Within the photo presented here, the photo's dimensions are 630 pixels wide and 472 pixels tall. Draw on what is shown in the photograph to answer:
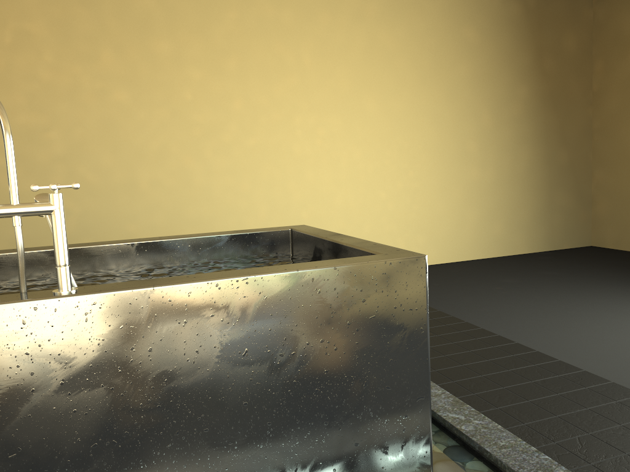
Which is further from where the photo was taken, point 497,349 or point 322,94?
point 322,94

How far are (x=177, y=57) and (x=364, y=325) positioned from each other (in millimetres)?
3640

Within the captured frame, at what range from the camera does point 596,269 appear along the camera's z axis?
484cm

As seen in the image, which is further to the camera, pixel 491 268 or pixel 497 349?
pixel 491 268

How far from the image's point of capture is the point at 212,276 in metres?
1.34

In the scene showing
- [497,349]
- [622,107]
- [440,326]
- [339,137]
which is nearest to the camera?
[497,349]

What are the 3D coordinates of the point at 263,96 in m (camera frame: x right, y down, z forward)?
(-0.45, -1.13, 4.72)

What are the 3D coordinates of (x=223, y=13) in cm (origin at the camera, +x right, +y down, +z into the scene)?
(-77, -179, 454)

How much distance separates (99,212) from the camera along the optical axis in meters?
4.35

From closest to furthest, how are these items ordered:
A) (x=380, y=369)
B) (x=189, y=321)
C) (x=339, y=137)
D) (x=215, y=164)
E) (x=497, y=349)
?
(x=189, y=321) < (x=380, y=369) < (x=497, y=349) < (x=215, y=164) < (x=339, y=137)

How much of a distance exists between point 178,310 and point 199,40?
3.70 meters

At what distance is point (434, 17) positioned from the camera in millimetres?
5210

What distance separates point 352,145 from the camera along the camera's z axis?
504cm

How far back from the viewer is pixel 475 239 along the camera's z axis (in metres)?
5.58

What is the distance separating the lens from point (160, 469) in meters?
1.31

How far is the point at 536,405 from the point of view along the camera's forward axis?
2228 mm

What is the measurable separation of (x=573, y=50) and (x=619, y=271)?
2.51m

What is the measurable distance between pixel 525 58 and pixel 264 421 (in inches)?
208

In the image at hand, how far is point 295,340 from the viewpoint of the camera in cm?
140

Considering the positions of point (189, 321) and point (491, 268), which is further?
point (491, 268)

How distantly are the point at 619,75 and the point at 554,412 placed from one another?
468cm

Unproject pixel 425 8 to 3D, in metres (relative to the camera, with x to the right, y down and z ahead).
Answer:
(1.05, -2.08, 5.17)

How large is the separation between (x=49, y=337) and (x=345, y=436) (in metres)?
0.79
